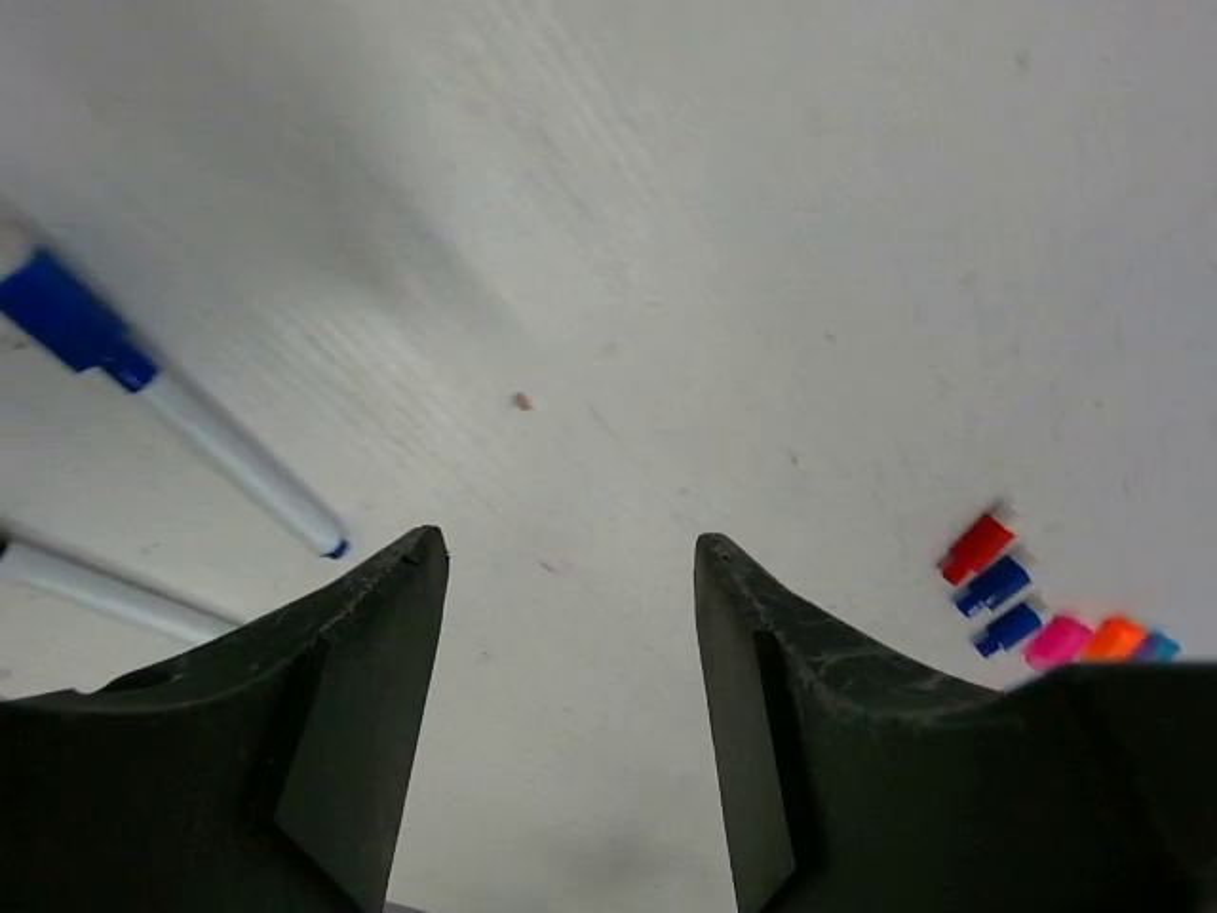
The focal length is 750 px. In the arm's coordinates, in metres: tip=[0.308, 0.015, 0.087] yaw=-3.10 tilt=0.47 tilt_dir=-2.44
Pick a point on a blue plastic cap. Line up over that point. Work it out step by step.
Blue plastic cap: at (48, 303)
Where the gripper would land: (478, 383)
Offset right in the picture ≈ -0.088 m
Offset up in the picture ≈ 0.041 m
Picture right, in the arm's axes = (cos(yaw), sin(yaw)) = (cos(-3.10), sin(-3.10)) = (-0.999, -0.042)
Picture up, in the arm's axes = (-sin(yaw), cos(yaw)) = (0.042, -0.999)
Move = offset right × picture right + offset up × picture up = -0.088 × (-0.999, -0.042) + 0.041 × (0.042, -0.999) = (0.090, -0.037) m
Goal = tip + move = (0.308, 0.015) + (0.090, -0.037) = (0.398, -0.022) m
Length of the move = √(0.090² + (-0.037)²) = 0.097 m
Lined up before the move (within 0.02 m)? 0.097 ≥ 0.02, so no
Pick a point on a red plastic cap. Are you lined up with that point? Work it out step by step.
Red plastic cap: at (985, 537)
Where the gripper would land: (478, 383)
Offset right in the picture ≈ 0.210 m
Offset up in the picture ≈ -0.113 m
Picture right, in the arm's axes = (cos(yaw), sin(yaw)) = (cos(-3.10), sin(-3.10)) = (-0.999, -0.042)
Picture up, in the arm's axes = (-sin(yaw), cos(yaw)) = (0.042, -0.999)
Move = offset right × picture right + offset up × picture up = 0.210 × (-0.999, -0.042) + (-0.113) × (0.042, -0.999) = (-0.215, 0.104) m
Goal = tip + move = (0.308, 0.015) + (-0.215, 0.104) = (0.093, 0.119) m
Length of the move = √((-0.215)² + 0.104²) = 0.239 m
Lined up (within 0.02 m)? 0.239 ≥ 0.02, so no
